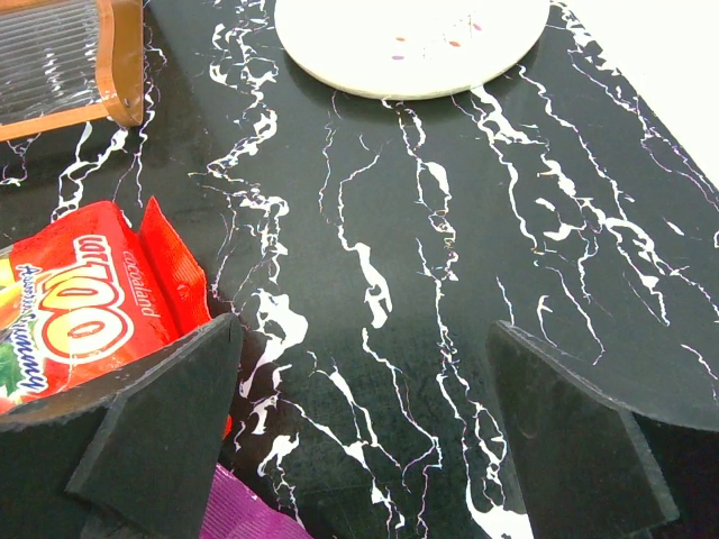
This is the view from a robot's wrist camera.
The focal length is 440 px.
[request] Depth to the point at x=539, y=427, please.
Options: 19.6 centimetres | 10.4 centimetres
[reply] 10.4 centimetres
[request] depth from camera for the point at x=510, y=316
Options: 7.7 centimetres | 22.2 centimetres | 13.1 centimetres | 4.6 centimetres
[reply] 22.2 centimetres
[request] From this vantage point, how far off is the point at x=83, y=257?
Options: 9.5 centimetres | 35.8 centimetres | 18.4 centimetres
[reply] 18.4 centimetres
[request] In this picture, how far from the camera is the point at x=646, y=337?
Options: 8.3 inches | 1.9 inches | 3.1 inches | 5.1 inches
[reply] 8.3 inches
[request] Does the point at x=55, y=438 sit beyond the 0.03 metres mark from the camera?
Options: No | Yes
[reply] Yes
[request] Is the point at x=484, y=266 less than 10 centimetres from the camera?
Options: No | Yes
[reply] No
